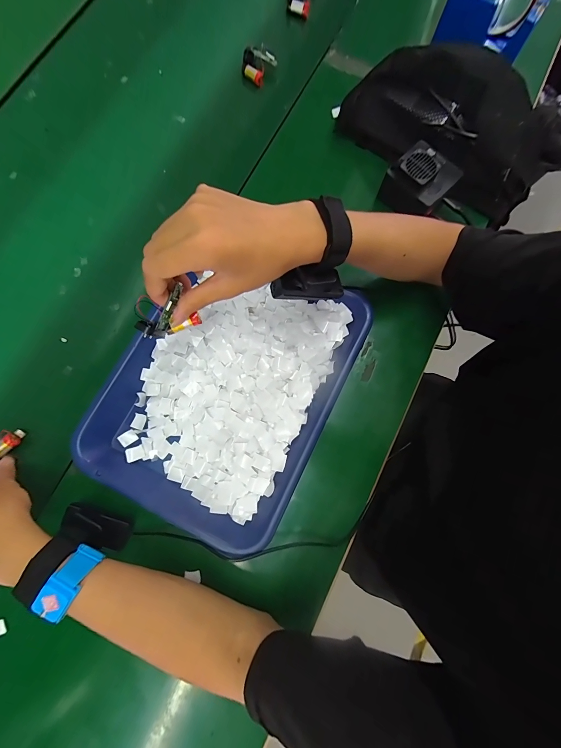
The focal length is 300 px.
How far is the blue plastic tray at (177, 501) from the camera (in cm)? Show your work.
Endpoints: (357, 290), (223, 557)
Real size ≈ 36.5 cm
Size in the image = sqrt((357 - 223)^2 + (557 - 290)^2) = 299 px
Depth = focal length * real size / size in the image = 300 * 36.5 / 299 = 36.6 cm
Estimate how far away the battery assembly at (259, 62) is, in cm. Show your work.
Endpoints: (266, 48), (244, 78)
Real size ≈ 5.9 cm
Size in the image = sqrt((266 - 244)^2 + (78 - 48)^2) = 37 px
Depth = focal length * real size / size in the image = 300 * 5.9 / 37 = 47.8 cm
